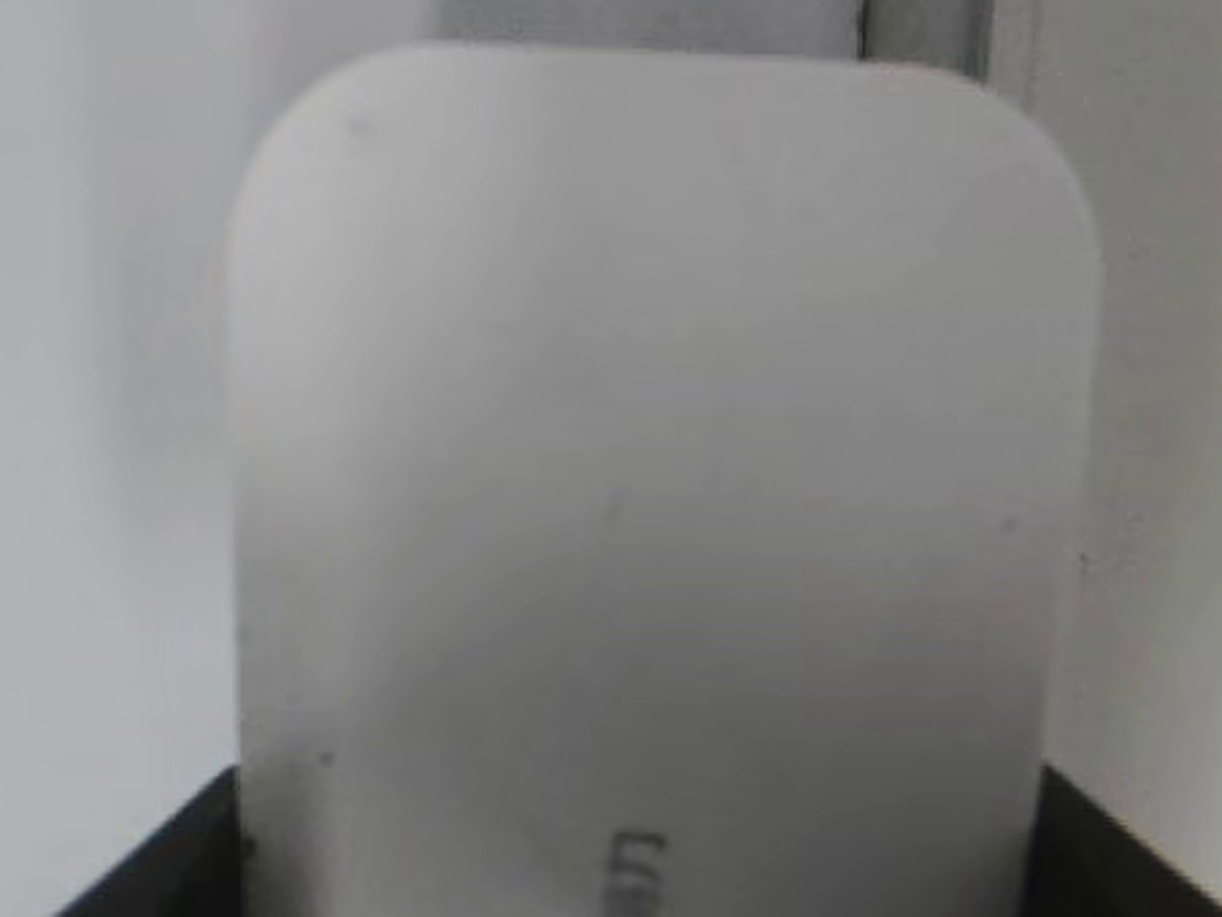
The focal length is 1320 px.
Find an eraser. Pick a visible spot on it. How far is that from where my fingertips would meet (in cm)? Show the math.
Where the fingertips would meet: pixel (623, 846), depth ≈ 12.1 cm
Eraser: pixel (647, 507), depth ≈ 9.3 cm
Forward = object depth - fingertip depth = 9.3 - 12.1 = -2.8 cm
Right of the fingertips ≈ 0.2 cm
Down from the fingertips ≈ -3.0 cm
Total distance = √(forward² + right² + down²) = √((-2.8)² + 0.2² + (-3.0)²) = 4.1 cm
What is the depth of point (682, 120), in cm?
8.9
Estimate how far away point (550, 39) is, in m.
0.150
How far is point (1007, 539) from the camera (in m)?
0.094
